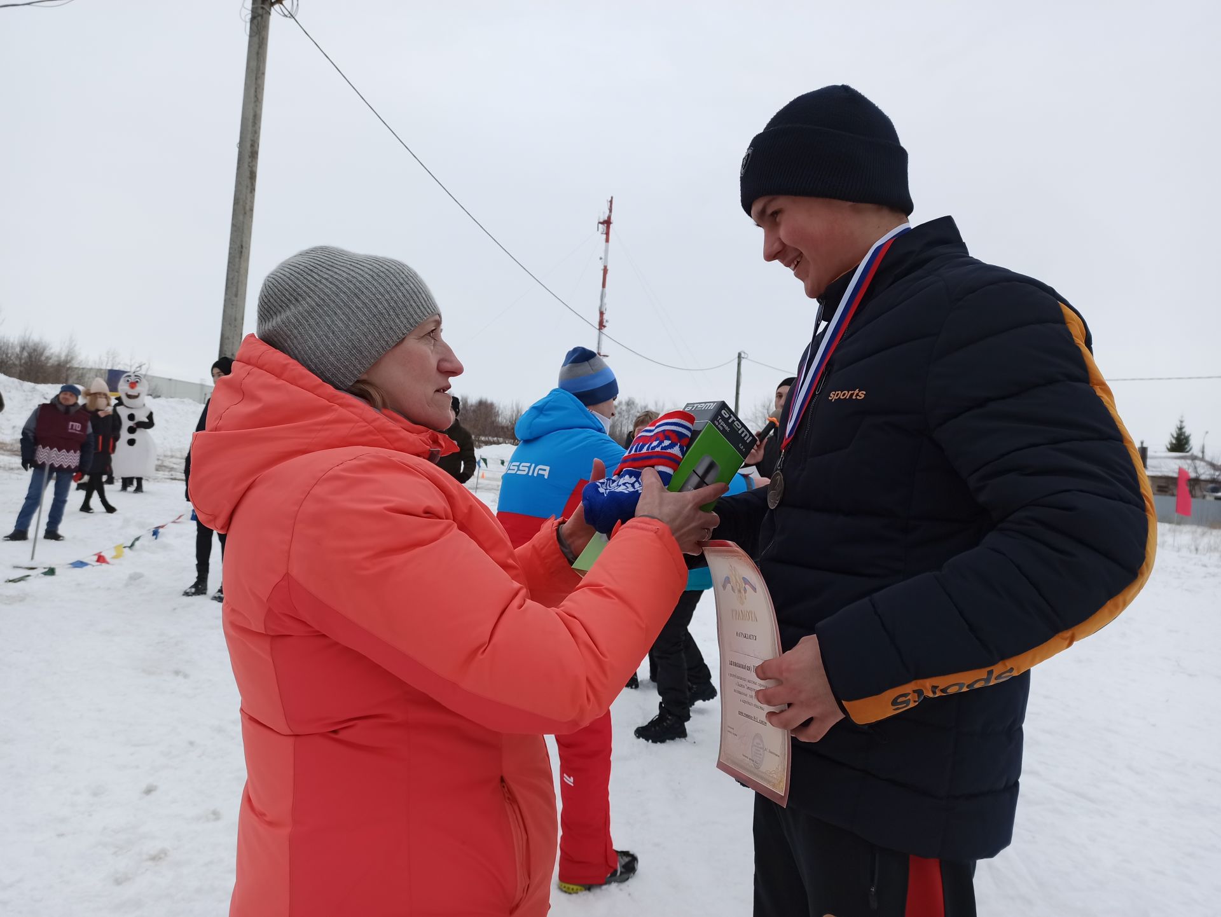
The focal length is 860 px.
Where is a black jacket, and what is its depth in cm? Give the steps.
Position in the image: (946, 540)
Endpoints: (907, 848), (951, 222)
Size in pixels = √((951 - 907)² + (848 - 222)²) = 628 px
Actual size ≈ 75.6 cm
Distance from the camera = focal length × actual size / size in pixels = 860 × 75.6 / 628 = 103.5 cm
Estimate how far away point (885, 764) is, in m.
1.07
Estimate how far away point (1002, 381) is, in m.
0.97
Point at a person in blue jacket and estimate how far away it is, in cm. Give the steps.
Position in the image: (521, 516)
Endpoints: (569, 351), (587, 889)
Size in pixels = √((587 - 569)² + (889 - 351)²) = 538 px
Actual size ≈ 160.0 cm
Distance from the camera = focal length × actual size / size in pixels = 860 × 160.0 / 538 = 255.8 cm
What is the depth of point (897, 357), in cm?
106.4
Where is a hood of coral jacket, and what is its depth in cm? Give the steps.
Position in the image: (282, 430)
Endpoints: (191, 448), (447, 437)
Size in pixels = √((447 - 191)² + (448 - 437)²) = 256 px
Actual size ≈ 32.0 cm
Distance from the camera = focal length × actual size / size in pixels = 860 × 32.0 / 256 = 107.5 cm
